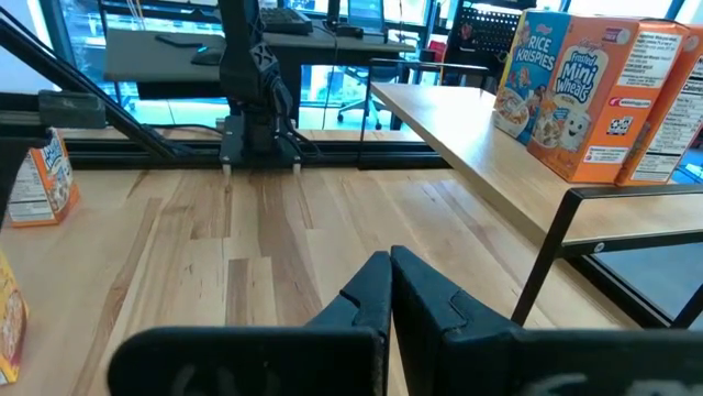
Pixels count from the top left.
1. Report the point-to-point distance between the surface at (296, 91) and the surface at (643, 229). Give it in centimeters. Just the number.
84.2
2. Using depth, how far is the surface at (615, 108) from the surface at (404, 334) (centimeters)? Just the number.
28.6
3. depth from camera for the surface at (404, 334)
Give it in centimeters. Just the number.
8.4
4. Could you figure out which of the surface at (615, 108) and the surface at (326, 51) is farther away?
surface at (326, 51)
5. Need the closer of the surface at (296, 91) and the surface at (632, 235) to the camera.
surface at (632, 235)
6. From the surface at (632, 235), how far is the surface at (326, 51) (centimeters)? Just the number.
83.4
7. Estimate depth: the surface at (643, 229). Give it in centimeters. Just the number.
24.0
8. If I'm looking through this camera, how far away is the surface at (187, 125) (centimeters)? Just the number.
69.1
